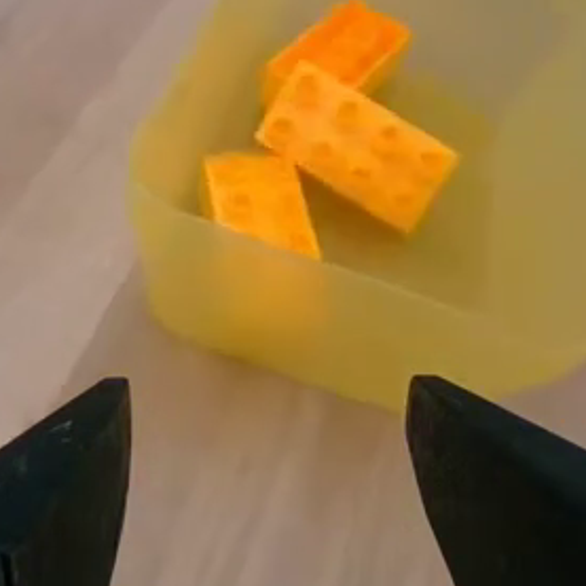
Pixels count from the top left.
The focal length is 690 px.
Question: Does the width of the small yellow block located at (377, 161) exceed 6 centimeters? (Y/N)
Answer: N

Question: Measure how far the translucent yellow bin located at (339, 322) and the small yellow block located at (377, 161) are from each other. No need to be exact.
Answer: Around 7 centimeters

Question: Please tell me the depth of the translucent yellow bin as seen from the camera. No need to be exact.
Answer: Around 18 centimeters

